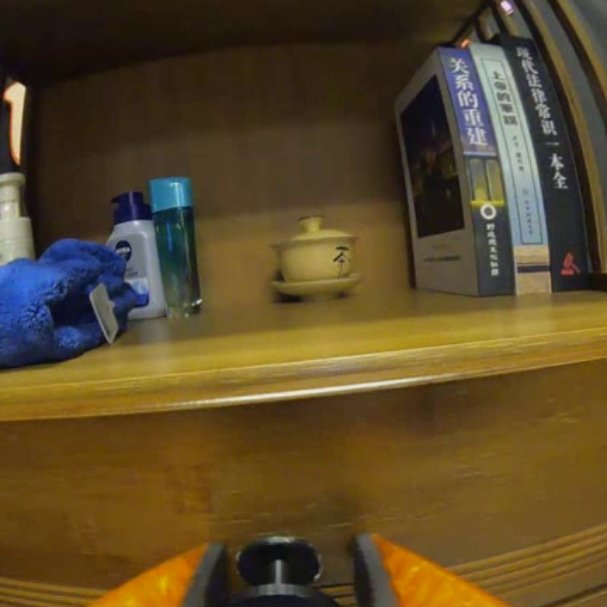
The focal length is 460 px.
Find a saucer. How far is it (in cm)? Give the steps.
Pixel: (305, 290)
Edges: (276, 290), (357, 283)
Size in pixels = √((357 − 276)² + (290 − 283)²) = 81 px
True size ≈ 8.3 cm
Distance from the camera = focal length × true size / size in pixels = 460 × 8.3 / 81 = 47.1 cm
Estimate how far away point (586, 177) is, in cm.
30.0
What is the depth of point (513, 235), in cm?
33.0
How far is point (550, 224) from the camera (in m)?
0.326
